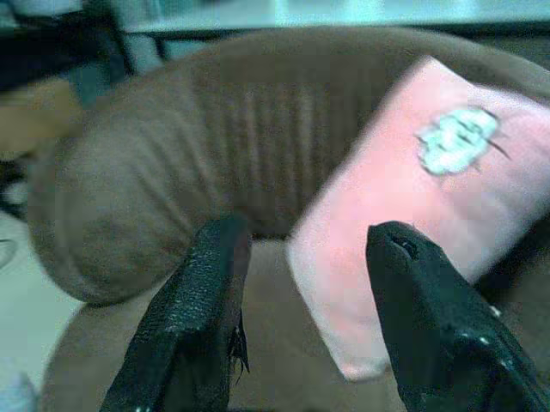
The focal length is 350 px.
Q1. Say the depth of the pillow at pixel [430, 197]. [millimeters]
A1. 385 millimetres

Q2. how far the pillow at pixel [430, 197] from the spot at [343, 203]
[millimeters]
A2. 121 millimetres

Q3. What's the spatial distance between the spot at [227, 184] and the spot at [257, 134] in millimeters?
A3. 111 millimetres

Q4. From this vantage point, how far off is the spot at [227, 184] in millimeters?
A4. 664 millimetres

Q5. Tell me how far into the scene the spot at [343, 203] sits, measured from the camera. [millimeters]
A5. 477 millimetres

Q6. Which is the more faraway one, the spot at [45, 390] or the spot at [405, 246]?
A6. The spot at [45, 390]

